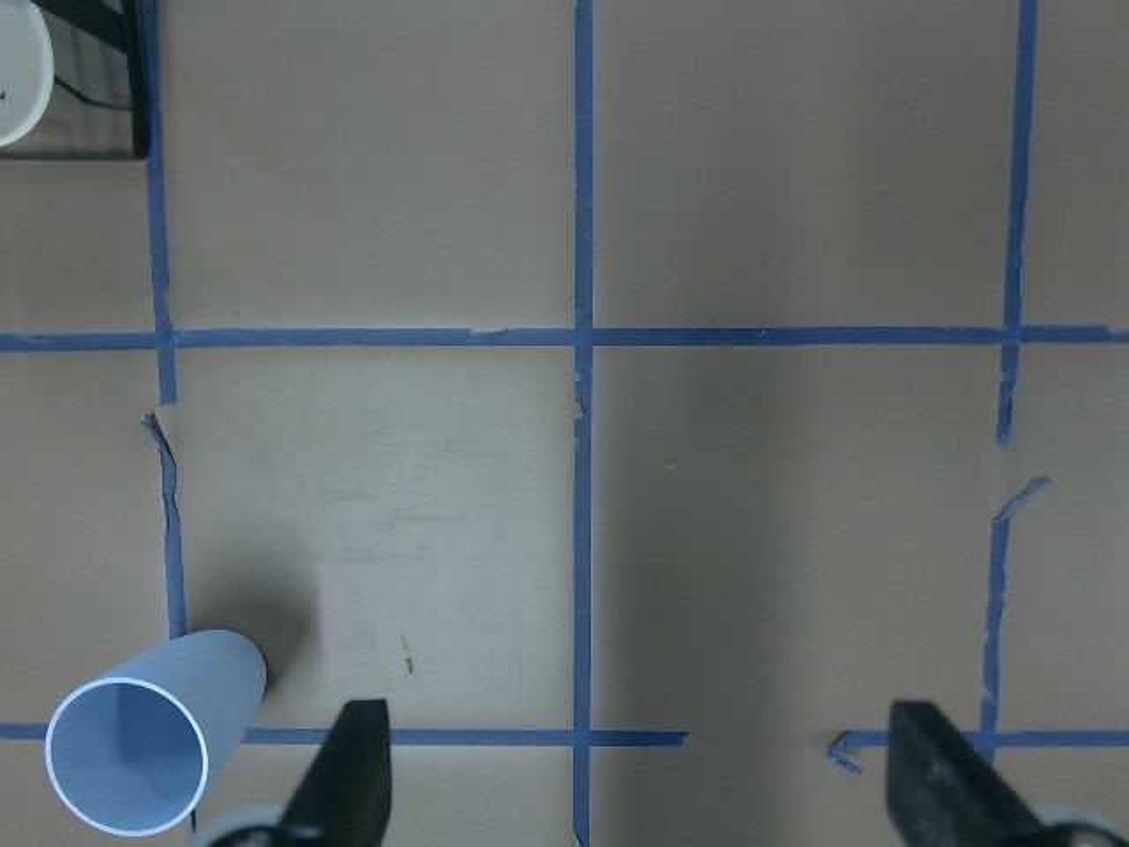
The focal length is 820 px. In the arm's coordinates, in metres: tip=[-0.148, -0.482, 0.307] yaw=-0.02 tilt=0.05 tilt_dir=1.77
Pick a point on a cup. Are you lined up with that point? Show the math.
Cup: pixel (147, 733)
Where the gripper would land: (601, 490)
Offset right in the picture ≈ -0.252 m
Offset up in the picture ≈ -0.125 m
Picture right, in the arm's axes = (cos(yaw), sin(yaw)) = (cos(-0.02), sin(-0.02)) = (1.000, -0.020)
Picture up, in the arm's axes = (-sin(yaw), cos(yaw)) = (0.020, 1.000)
Move = offset right × picture right + offset up × picture up = -0.252 × (1.000, -0.020) + (-0.125) × (0.020, 1.000) = (-0.255, -0.120) m
New position = tip + move = (-0.148, -0.482) + (-0.255, -0.120) = (-0.403, -0.602) m
Distance to move = √((-0.255)² + (-0.120)²) = 0.282 m
Lined up (within 0.02 m)? 0.282 ≥ 0.02, so no
